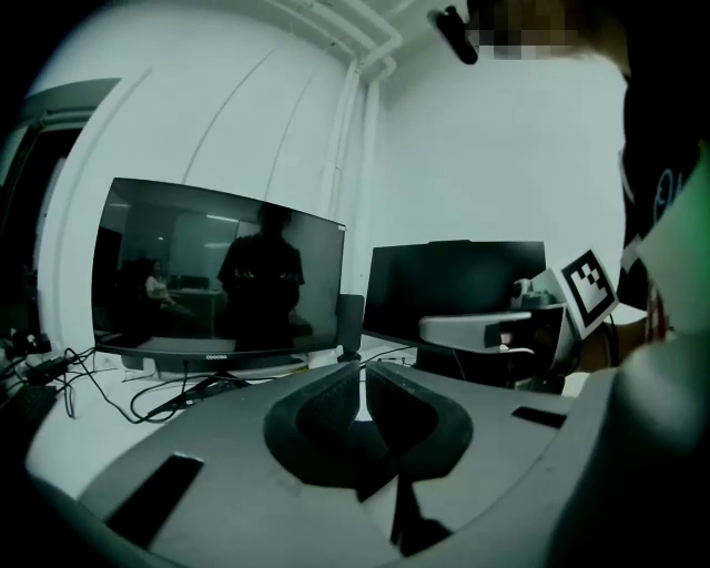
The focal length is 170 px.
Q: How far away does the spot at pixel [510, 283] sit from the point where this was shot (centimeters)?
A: roughly 33.0 cm
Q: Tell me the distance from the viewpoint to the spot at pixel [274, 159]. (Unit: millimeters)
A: roughly 545 mm
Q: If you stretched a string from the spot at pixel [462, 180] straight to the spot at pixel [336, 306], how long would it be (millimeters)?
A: roughly 779 mm
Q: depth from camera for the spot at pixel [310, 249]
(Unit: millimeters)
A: roughly 415 mm
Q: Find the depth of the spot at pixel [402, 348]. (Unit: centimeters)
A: roughly 69.4 cm
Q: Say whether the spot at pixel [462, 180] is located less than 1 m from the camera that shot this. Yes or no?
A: yes
